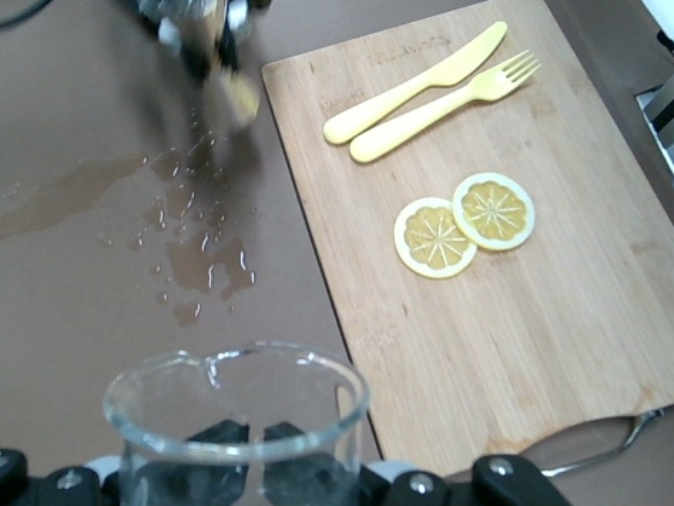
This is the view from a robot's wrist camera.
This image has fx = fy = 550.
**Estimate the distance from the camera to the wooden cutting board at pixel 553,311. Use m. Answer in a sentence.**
As far as I can tell, the wooden cutting board at pixel 553,311 is 0.376 metres from the camera.

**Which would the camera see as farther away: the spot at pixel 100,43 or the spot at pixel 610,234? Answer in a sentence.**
Seen from the camera, of the spot at pixel 100,43 and the spot at pixel 610,234 the further one is the spot at pixel 100,43.

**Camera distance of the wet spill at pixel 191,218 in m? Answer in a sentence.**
The z-distance from the camera to the wet spill at pixel 191,218 is 0.420 metres.

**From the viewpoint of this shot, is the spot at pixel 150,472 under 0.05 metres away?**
no

